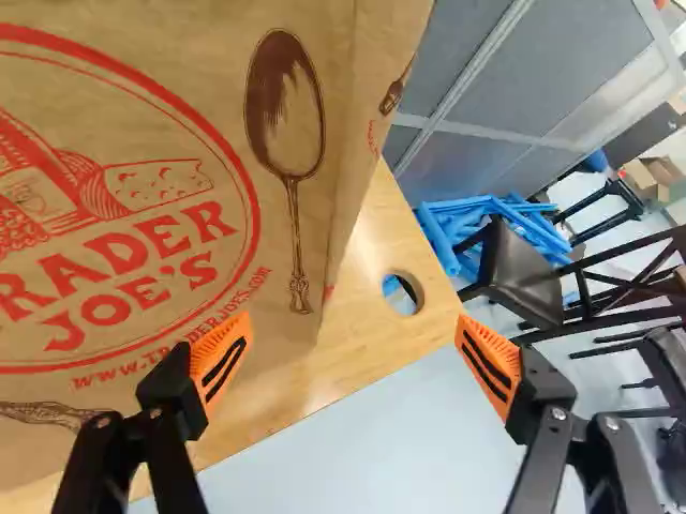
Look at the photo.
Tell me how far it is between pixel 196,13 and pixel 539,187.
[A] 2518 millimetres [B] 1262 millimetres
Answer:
[A] 2518 millimetres
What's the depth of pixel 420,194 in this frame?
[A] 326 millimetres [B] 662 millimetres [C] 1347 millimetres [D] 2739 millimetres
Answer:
[C] 1347 millimetres
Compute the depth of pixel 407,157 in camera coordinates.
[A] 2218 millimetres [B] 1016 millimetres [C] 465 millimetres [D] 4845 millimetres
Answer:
[B] 1016 millimetres
